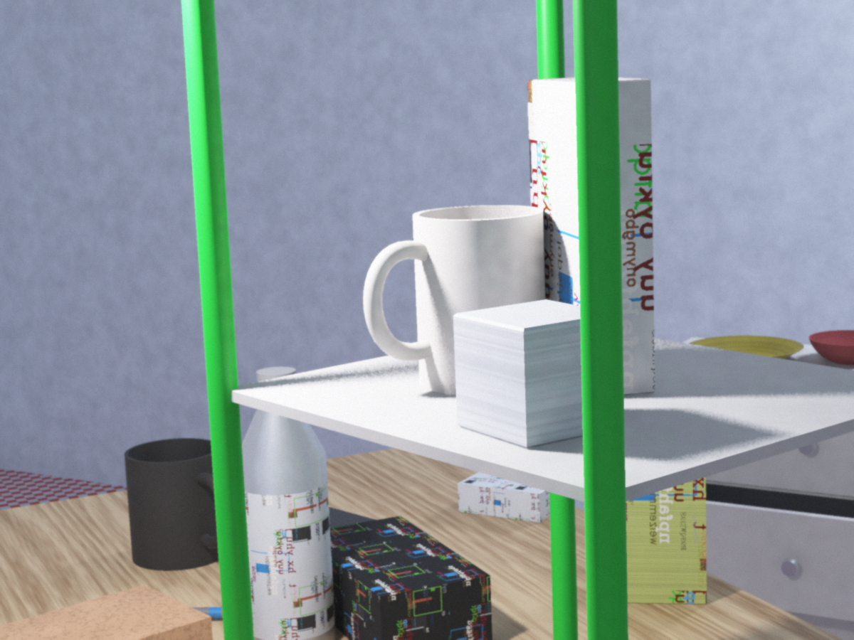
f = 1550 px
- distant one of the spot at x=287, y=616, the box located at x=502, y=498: box located at x=502, y=498
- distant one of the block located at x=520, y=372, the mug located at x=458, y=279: mug
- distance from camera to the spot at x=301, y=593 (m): 1.2
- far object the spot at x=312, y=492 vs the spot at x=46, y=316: spot at x=46, y=316
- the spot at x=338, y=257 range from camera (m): 4.5
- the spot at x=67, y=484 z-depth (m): 5.2
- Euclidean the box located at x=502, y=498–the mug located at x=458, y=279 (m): 0.7
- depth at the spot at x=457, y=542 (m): 1.5
